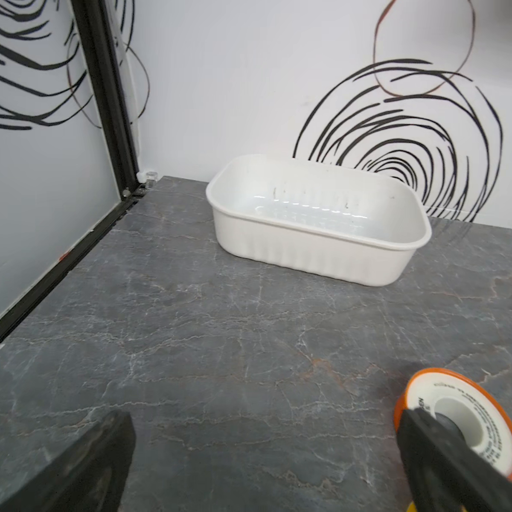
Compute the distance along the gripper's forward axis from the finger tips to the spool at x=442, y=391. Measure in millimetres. 84
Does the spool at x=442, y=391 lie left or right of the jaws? right
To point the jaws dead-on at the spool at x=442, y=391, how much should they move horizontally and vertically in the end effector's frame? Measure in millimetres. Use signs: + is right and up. 131, -88
